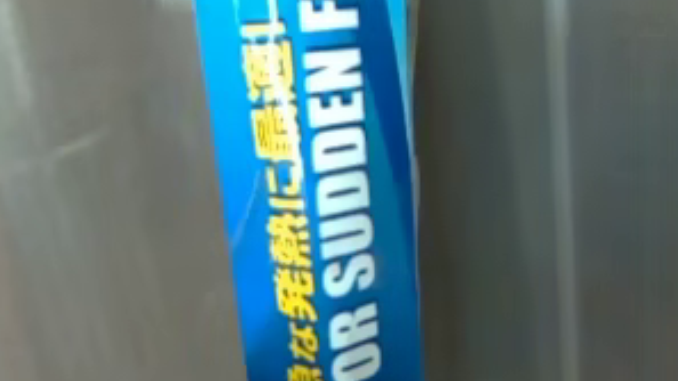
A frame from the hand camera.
Let me know the depth of the spot at pixel (x=517, y=117). 0.198 metres
Is the spot at pixel (x=133, y=99) further back in the scene than the spot at pixel (x=491, y=343)? Write 1 for yes and 0 for no. 0
What's the camera depth reading for the spot at pixel (x=496, y=12)? 0.190 metres
What distance separates the spot at pixel (x=133, y=99) from the spot at pixel (x=491, y=343)? 0.120 metres
